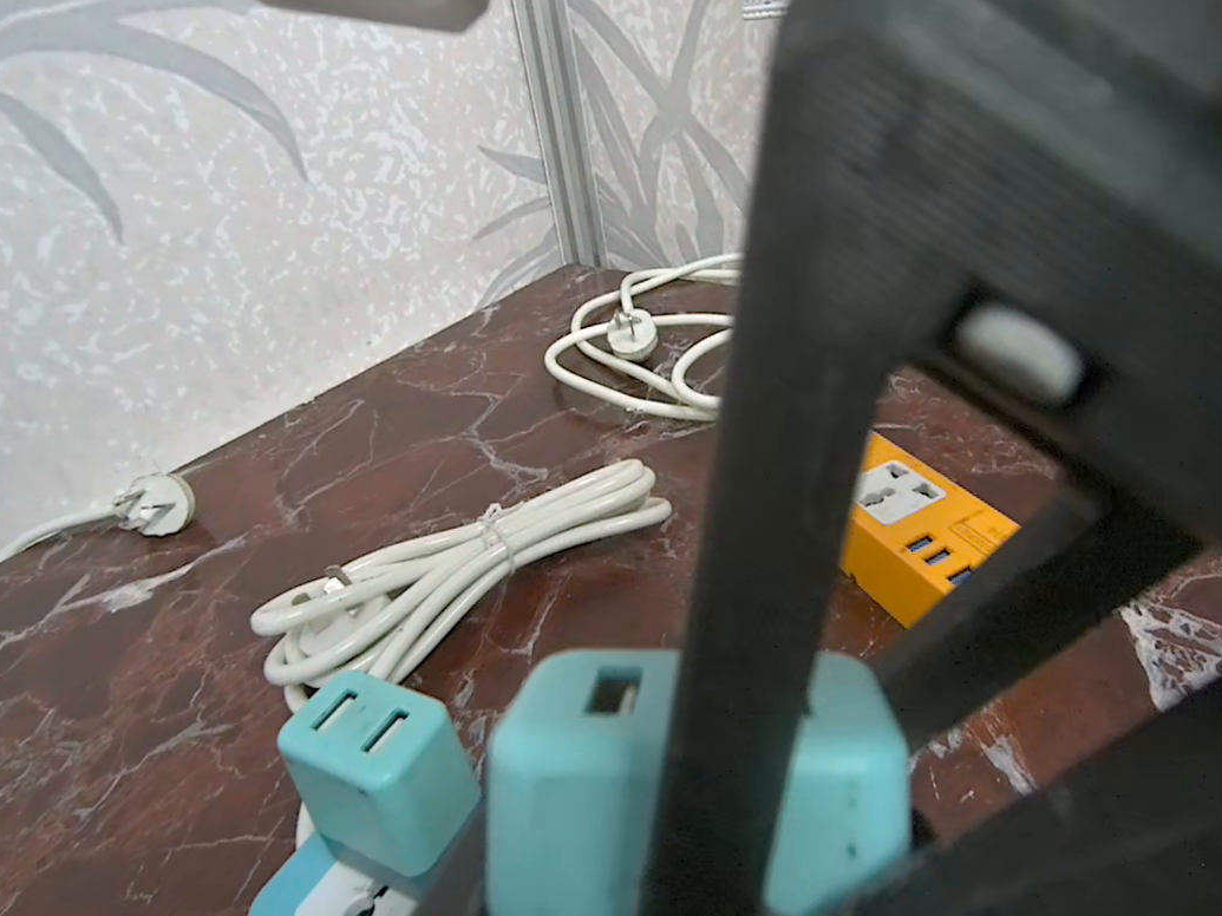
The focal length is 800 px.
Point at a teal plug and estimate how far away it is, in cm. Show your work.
Pixel: (373, 751)
Opposite edges: (329, 838), (427, 696)
Size in pixels = √((427 − 329)² + (838 − 696)²) = 173 px
Actual size ≈ 4.4 cm
Distance from the camera = focal length × actual size ÷ size in pixels = 800 × 4.4 ÷ 173 = 20.3 cm
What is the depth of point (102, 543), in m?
0.434
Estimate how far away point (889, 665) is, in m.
0.103
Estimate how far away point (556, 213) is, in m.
0.780
